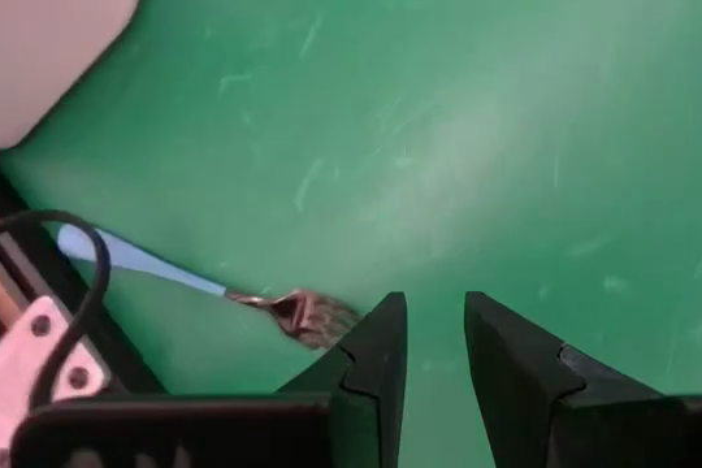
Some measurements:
If someone named the wrong side of the handle near (130,259) for the blue-handled fork near (316,319) from the camera's view, which side would the error say: right or left? Answer in JSON.
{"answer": "left"}
Reading the image from left to right, which do you come to first, the handle near (130,259) or the blue-handled fork near (316,319)? Answer in JSON.
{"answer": "the handle"}
